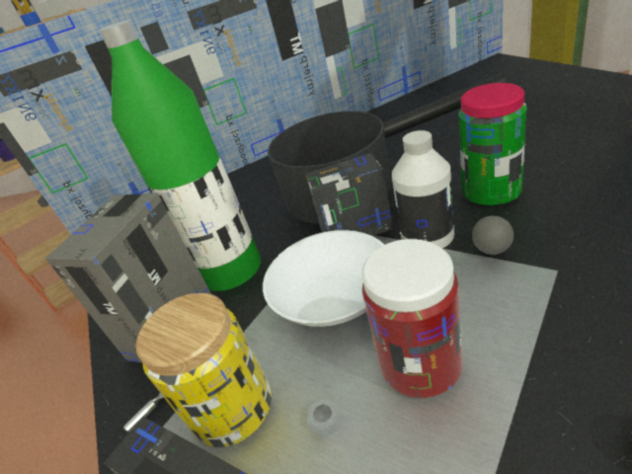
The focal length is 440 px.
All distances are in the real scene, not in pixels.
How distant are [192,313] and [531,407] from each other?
0.284m

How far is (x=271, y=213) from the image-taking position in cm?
67.6

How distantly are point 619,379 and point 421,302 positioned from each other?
19.1 centimetres

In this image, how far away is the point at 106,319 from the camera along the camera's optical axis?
17.68 inches

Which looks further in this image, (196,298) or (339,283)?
(339,283)

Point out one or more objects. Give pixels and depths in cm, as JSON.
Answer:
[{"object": "bowl", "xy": [320, 278], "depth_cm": 52.3}, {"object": "ball", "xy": [493, 235], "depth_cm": 46.6}, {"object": "jar", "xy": [414, 316], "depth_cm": 31.3}]

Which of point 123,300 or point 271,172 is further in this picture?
point 271,172

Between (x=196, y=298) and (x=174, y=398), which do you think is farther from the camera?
(x=196, y=298)

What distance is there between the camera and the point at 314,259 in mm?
537

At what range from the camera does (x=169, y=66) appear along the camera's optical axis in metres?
0.698

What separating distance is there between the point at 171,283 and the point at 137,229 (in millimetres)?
77

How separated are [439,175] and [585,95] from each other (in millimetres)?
456

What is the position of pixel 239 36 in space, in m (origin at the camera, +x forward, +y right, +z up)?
(0.725, -0.127, 0.335)

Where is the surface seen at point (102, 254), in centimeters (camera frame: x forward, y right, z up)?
(39.5, -19.4, -1.6)

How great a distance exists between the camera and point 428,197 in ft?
1.559

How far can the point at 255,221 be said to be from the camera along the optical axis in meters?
0.669

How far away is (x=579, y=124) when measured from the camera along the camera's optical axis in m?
0.669

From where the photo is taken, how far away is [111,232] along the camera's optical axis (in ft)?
1.361
